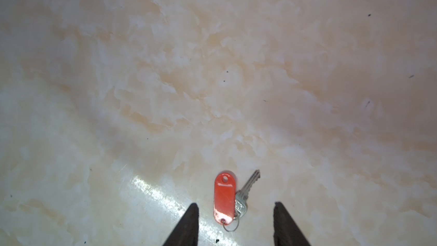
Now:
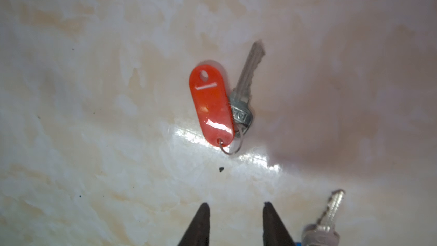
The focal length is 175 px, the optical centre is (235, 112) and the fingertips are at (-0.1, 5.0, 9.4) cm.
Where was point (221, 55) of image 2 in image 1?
[237, 171]
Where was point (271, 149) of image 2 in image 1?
[253, 234]
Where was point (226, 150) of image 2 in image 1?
[226, 228]
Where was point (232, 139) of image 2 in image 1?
[231, 221]
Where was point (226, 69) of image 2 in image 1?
[237, 179]
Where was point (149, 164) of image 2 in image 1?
[165, 226]
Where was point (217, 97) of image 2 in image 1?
[229, 193]
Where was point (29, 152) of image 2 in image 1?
[62, 192]
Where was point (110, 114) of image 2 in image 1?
[152, 183]
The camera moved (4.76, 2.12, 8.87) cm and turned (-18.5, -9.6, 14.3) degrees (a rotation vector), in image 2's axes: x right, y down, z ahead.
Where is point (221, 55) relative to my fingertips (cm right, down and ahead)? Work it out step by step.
In image 1: (237, 171)
Lens distortion: small, but non-square pixels can throw off triangulation
Depth ~ 9.9 cm
Right of the camera ~ -0.8 cm
Down from the camera ~ -3.0 cm
Offset = (right, down, depth) - fingertips = (-0.8, -3.0, 9.9) - (-0.1, 5.0, 9.4) = (-0.7, -8.0, 0.5) cm
If I closed now, would that point be between the fingertips? no
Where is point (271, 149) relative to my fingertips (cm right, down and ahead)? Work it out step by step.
In image 1: (253, 234)
Lens distortion: small, but non-square pixels can throw off triangulation
Depth ~ 11.1 cm
Right of the camera = (x - centre x) * depth / focal length = (271 - 235) * 11.1 / 175 = 2.3 cm
Down from the camera = (y - centre y) * depth / focal length = (149 - 112) * 11.1 / 175 = 2.3 cm
Offset = (right, down, depth) - fingertips = (2.3, 2.3, 11.1) - (-0.1, 5.0, 9.4) = (2.4, -2.7, 1.7) cm
If I closed now, would that point be between the fingertips? no
